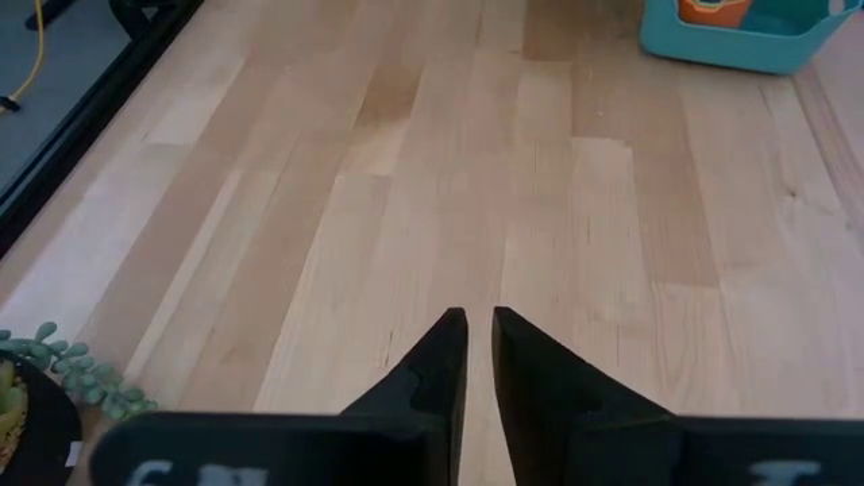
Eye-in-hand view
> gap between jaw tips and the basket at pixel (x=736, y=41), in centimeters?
39 centimetres
